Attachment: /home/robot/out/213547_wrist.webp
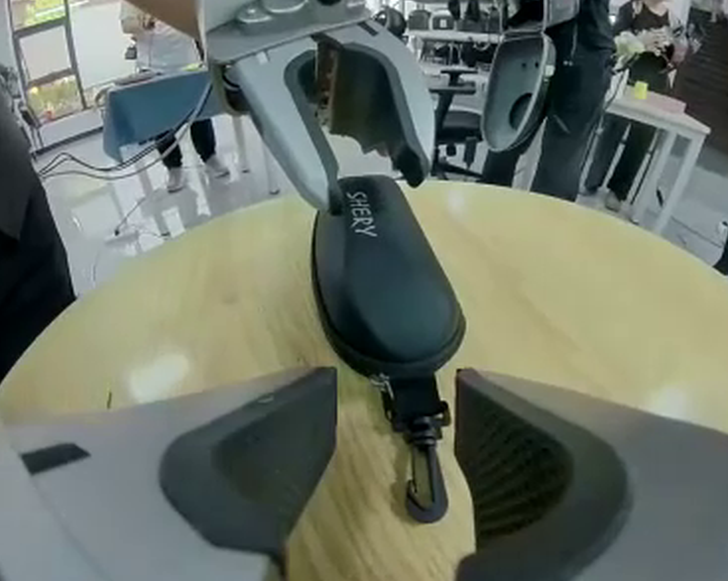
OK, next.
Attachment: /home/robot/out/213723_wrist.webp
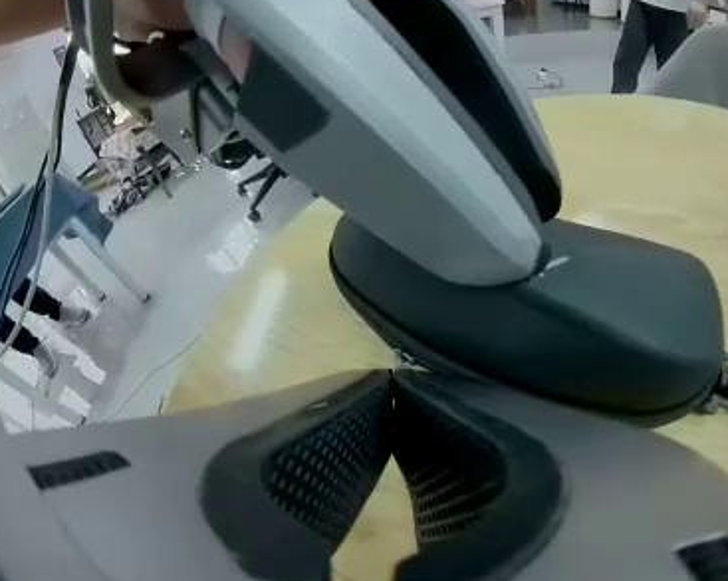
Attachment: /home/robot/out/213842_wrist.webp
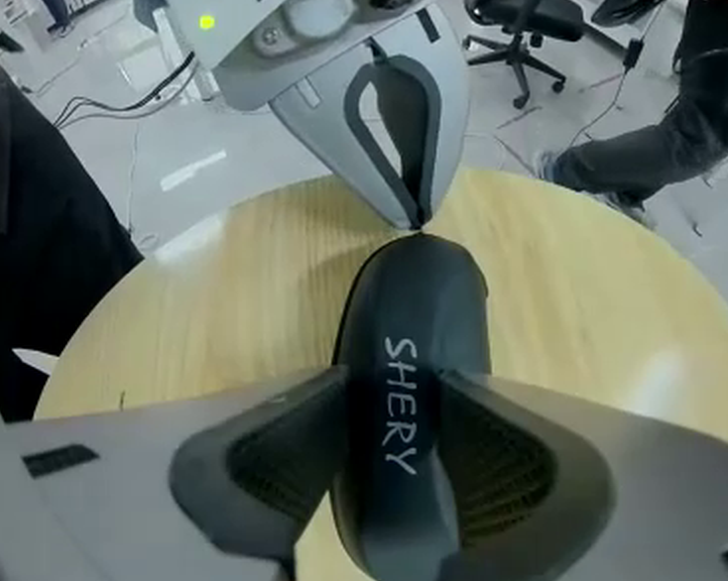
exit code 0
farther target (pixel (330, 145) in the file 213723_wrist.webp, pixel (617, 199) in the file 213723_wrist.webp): pixel (617, 199) in the file 213723_wrist.webp
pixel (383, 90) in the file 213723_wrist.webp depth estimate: 6 cm
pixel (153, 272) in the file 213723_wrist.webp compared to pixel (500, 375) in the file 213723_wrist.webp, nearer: pixel (500, 375) in the file 213723_wrist.webp
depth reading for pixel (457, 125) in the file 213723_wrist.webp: 7 cm
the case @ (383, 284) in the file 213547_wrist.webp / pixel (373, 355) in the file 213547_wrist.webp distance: 3 cm
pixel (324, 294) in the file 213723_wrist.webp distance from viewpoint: 17 cm
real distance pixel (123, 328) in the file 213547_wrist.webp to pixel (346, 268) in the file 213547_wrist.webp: 15 cm
